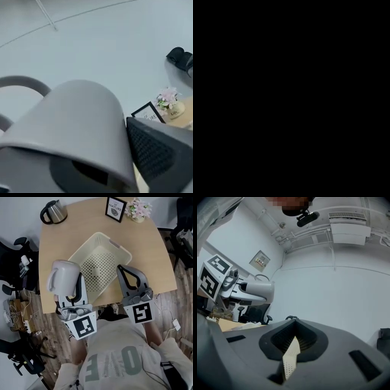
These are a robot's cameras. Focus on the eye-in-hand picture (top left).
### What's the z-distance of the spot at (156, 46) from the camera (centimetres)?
119.2

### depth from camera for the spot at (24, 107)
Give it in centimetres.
89.4

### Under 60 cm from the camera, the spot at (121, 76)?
no

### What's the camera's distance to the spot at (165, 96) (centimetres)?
57.2

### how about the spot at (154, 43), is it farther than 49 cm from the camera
yes

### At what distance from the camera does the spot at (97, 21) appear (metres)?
1.142

